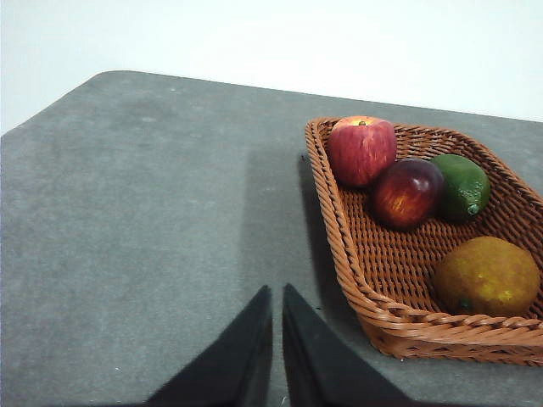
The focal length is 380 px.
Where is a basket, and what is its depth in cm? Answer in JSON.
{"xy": [383, 266], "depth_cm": 31.2}
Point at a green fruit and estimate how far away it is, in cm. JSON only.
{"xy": [467, 188], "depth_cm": 34.8}
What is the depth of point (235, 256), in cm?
31.5
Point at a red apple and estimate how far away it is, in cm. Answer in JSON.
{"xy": [361, 147], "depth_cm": 37.0}
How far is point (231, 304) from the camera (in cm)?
27.1
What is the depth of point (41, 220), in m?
0.326
